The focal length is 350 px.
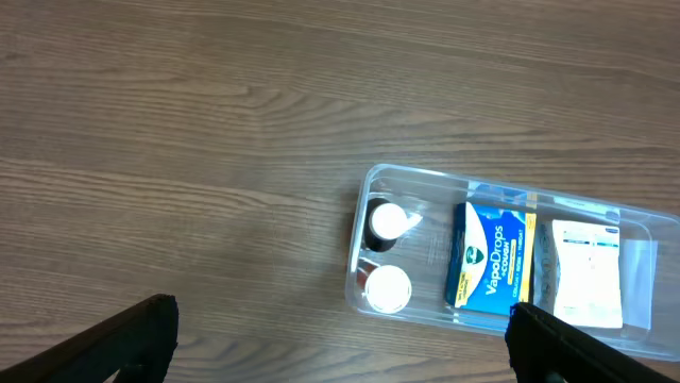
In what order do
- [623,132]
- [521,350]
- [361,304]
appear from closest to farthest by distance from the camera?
[521,350] < [361,304] < [623,132]

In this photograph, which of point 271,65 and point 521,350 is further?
point 271,65

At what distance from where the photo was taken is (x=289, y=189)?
1.295 feet

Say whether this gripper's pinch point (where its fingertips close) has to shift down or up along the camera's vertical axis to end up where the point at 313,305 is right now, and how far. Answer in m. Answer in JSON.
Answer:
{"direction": "down", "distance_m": 0.091}

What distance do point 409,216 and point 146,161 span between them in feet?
1.00

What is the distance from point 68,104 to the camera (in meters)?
0.39

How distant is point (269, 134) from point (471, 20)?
303 mm

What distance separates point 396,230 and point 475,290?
0.14m

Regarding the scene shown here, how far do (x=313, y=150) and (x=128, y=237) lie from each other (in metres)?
0.23

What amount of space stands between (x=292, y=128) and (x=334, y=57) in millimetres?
103

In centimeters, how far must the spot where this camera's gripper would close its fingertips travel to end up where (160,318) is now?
4.5

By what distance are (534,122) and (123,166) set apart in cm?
49.6

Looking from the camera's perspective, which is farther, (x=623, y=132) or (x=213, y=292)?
(x=623, y=132)

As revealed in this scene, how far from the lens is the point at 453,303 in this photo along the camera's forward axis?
36.5 cm

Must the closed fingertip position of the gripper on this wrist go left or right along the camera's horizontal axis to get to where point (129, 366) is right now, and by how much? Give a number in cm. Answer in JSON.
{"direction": "left", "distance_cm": 4.7}

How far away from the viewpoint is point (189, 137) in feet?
1.29

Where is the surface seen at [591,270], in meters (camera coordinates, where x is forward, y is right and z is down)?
(0.352, 0.258, 0.081)

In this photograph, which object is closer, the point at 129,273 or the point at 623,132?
the point at 129,273

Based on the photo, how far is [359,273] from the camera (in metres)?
0.28

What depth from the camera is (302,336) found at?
1.224 ft

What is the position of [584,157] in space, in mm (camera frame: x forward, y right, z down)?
(435, 311, -43)

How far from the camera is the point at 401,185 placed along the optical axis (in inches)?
15.66

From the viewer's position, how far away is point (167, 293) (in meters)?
0.37

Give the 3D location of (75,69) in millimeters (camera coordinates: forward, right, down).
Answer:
(394, -305, -141)

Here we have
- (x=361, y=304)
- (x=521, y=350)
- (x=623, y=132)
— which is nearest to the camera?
(x=521, y=350)

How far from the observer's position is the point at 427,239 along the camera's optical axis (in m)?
0.40

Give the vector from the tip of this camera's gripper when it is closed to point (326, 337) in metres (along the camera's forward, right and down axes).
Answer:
(0.280, -0.014, 0.125)
